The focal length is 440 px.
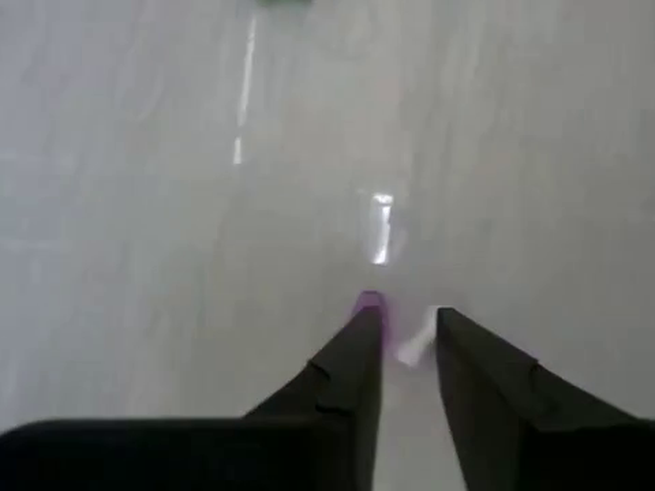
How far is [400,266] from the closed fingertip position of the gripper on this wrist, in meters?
0.060

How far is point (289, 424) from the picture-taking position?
0.118ft

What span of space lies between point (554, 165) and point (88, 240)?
179 mm

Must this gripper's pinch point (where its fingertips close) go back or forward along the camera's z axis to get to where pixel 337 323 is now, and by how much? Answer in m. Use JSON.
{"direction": "forward", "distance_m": 0.057}

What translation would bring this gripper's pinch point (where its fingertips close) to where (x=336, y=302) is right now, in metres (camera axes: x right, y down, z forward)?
(-0.017, 0.001, 0.057)

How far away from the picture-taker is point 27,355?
0.164 metres

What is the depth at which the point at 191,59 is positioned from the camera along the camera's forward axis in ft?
0.559

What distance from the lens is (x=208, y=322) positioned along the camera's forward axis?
6.48 inches

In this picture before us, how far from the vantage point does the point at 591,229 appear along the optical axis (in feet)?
0.550

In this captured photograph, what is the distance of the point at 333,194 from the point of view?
168 mm

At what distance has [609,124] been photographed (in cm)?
17.0

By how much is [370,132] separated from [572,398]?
0.128 m

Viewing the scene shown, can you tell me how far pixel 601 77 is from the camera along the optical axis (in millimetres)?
172

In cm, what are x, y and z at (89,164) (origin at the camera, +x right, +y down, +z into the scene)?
(-8.5, -2.9, 16.8)

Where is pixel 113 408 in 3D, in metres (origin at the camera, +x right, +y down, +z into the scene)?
(-0.075, 0.058, 0.163)

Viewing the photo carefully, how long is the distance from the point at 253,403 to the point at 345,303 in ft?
0.161

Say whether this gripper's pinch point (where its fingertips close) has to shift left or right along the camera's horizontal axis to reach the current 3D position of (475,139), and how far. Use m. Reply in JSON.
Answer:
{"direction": "right", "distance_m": 0.038}

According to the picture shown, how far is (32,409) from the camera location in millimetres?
162

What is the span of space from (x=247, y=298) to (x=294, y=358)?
0.091ft

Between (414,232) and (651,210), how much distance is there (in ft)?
0.328

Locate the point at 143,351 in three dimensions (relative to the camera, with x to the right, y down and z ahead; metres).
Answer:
(-0.065, 0.038, 0.164)

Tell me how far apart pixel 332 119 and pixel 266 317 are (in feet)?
0.257
